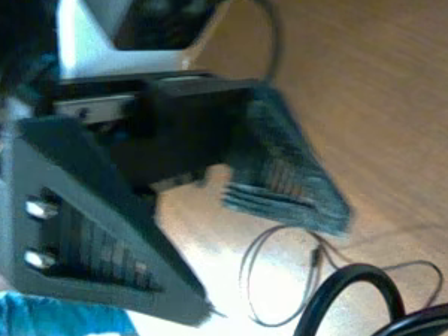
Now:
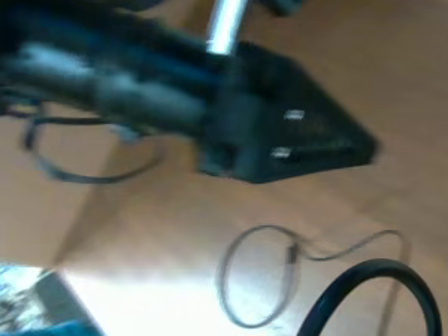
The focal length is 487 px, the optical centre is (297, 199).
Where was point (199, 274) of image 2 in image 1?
[223, 264]
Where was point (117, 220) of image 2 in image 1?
hidden
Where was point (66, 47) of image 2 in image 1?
moved
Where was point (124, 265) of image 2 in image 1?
hidden
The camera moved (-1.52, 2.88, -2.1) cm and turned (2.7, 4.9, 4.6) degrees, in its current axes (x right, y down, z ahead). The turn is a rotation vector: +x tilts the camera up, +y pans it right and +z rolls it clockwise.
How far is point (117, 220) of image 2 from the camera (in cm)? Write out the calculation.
Match in image 1: hidden, so can't triangulate
Estimated depth ≈ 83.2 cm
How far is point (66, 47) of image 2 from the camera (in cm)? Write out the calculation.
Match in image 1: it moved, so can't triangulate
Estimated depth ≈ 21.3 cm
